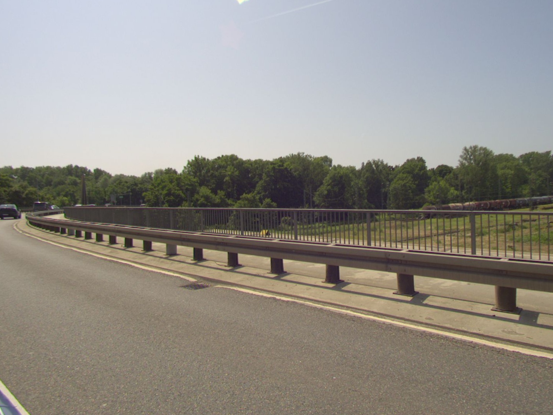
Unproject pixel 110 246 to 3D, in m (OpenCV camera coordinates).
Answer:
(-5.41, 1.23, 12.95)

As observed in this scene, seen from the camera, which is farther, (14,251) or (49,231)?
(49,231)

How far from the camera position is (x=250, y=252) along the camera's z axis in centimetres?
739

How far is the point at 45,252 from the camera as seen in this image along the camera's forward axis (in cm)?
1302

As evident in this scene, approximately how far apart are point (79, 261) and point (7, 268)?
158 cm

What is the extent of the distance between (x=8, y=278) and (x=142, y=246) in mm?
3394

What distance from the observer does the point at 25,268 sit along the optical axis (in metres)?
9.74

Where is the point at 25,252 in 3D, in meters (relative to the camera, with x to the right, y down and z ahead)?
(-8.24, 1.42, 13.15)

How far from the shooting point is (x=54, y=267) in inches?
380

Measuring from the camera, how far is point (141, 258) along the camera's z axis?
10329mm

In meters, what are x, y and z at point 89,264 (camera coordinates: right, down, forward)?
(-4.77, 1.42, 10.16)

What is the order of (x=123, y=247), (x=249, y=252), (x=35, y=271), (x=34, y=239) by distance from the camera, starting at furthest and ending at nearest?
(x=34, y=239) → (x=123, y=247) → (x=35, y=271) → (x=249, y=252)

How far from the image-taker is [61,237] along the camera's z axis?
17251 millimetres

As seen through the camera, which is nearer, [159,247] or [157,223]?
[159,247]

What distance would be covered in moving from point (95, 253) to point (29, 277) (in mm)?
3488

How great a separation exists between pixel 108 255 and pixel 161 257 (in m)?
2.14

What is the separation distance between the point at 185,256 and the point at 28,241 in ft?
38.0

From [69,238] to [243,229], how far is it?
8941mm

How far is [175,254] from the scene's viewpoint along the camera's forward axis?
406 inches

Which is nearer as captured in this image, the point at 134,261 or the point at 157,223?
the point at 134,261

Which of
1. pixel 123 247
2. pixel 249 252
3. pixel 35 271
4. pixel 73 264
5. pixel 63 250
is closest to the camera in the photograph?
pixel 249 252

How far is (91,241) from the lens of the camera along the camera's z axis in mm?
15046

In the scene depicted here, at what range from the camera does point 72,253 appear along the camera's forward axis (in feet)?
40.9
